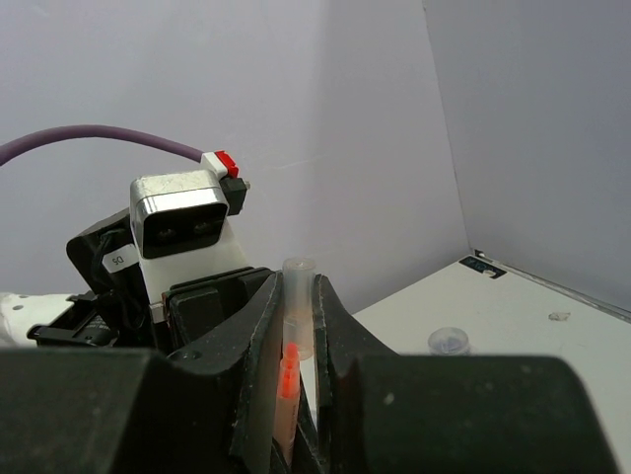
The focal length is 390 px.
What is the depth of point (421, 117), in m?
0.78
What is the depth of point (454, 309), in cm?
71.3
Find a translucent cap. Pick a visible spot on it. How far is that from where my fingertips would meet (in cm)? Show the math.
Where the fingertips would meet: at (299, 285), depth ≈ 14.9 cm
Translucent cap: at (299, 269), depth ≈ 14.4 cm
Forward = object depth − fingertip depth = 14.4 − 14.9 = -0.5 cm
Right of the fingertips ≈ 0.0 cm
Down from the fingertips ≈ -0.7 cm
Straight-line distance = √(forward² + right² + down²) = √((-0.5)² + 0.0² + (-0.7)²) = 0.9 cm
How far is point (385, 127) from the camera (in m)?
0.76
